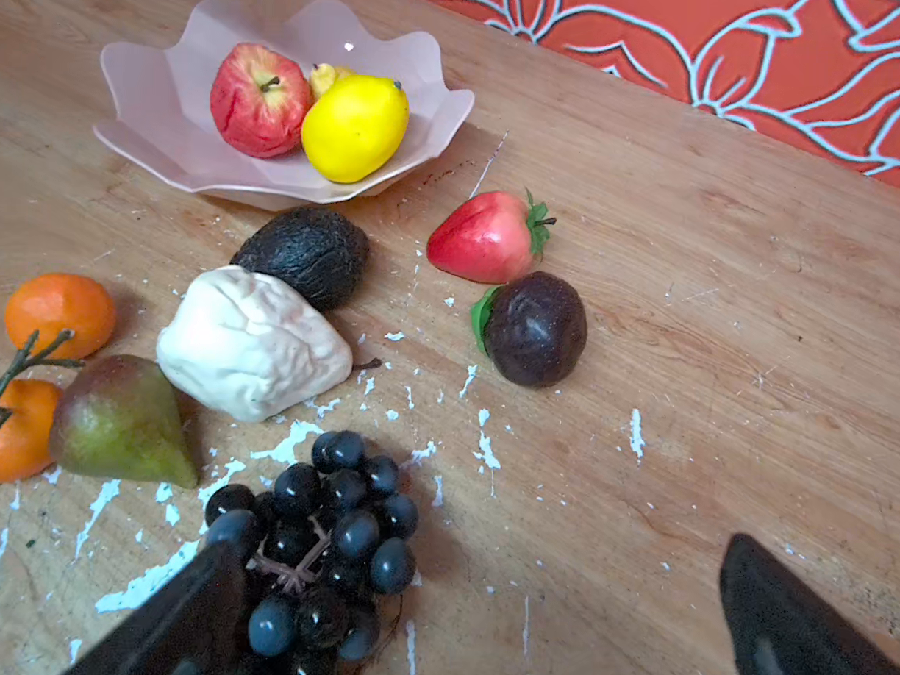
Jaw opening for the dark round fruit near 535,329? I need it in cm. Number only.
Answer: 5.9
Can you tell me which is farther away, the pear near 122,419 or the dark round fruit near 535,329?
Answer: dark round fruit
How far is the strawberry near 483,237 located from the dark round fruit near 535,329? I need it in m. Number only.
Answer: 0.082
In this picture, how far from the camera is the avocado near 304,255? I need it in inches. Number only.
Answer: 10.9
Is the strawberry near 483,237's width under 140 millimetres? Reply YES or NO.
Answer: YES
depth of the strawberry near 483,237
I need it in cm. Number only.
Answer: 32.2
